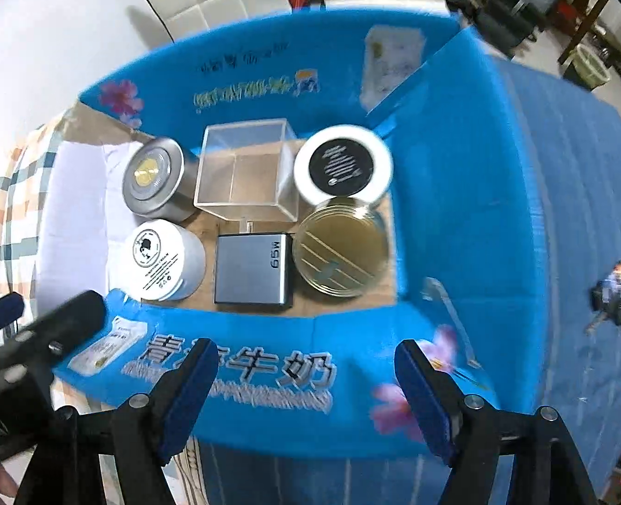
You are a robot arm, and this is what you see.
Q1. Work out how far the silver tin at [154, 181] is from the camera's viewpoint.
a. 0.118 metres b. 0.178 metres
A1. b

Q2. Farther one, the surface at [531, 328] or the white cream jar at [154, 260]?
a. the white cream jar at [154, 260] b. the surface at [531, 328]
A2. a

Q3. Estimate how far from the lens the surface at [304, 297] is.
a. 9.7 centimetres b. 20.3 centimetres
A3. b

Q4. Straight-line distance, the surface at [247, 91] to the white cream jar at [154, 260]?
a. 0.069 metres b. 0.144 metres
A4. b

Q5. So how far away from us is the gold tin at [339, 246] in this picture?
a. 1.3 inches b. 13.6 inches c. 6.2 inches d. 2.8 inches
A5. c

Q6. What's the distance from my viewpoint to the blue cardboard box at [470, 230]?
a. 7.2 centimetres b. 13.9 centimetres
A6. b

